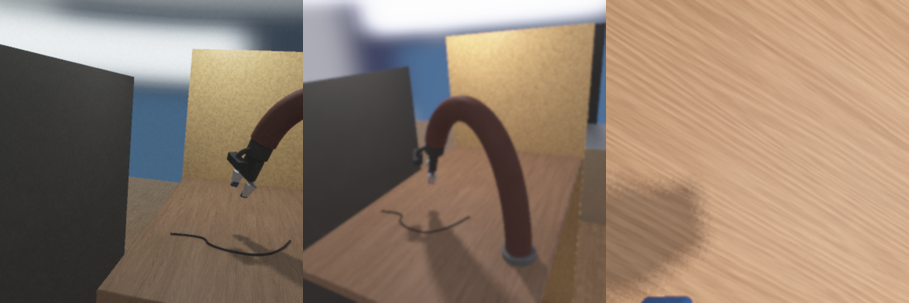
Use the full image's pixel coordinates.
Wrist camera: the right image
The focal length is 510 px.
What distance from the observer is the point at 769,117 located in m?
0.20

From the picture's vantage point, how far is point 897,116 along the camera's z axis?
0.20 metres

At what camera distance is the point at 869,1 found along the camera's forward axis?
20.1cm

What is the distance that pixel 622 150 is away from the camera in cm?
19.0

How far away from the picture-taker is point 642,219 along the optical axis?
0.626 ft

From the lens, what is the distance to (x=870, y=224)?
0.20 metres

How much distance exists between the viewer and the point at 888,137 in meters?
0.20

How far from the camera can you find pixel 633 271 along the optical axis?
0.624ft

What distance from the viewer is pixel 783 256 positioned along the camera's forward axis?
0.20m
